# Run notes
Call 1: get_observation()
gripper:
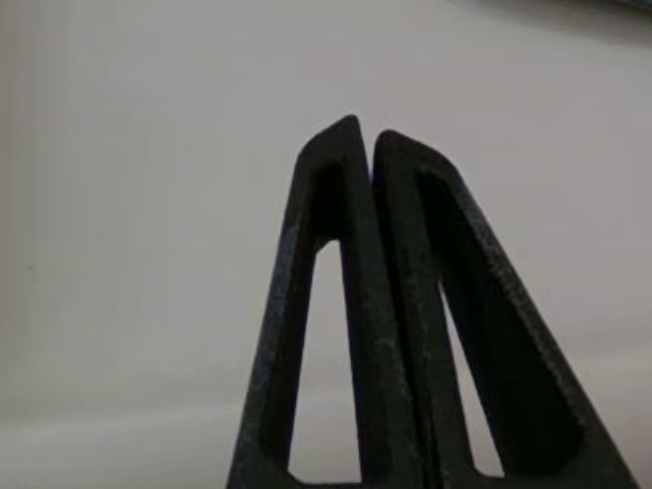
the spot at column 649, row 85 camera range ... 12 in
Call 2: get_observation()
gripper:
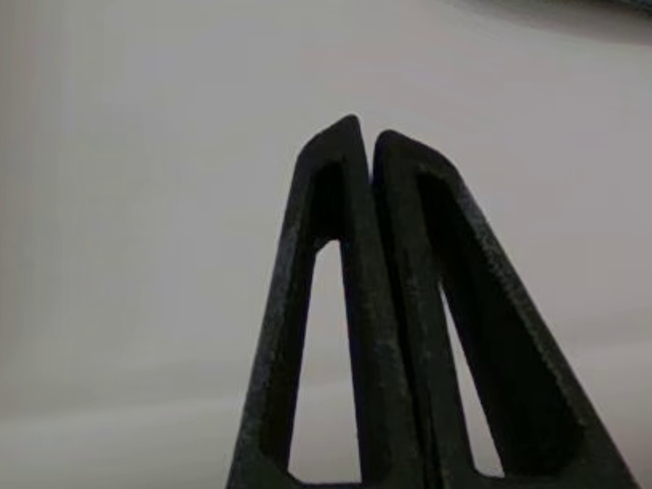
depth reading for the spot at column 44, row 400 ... 10 in
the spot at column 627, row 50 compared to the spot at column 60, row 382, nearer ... the spot at column 60, row 382
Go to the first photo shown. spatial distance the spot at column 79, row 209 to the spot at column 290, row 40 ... 3 in
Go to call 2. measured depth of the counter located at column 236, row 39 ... 12 in
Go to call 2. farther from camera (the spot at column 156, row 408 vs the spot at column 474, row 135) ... the spot at column 474, row 135
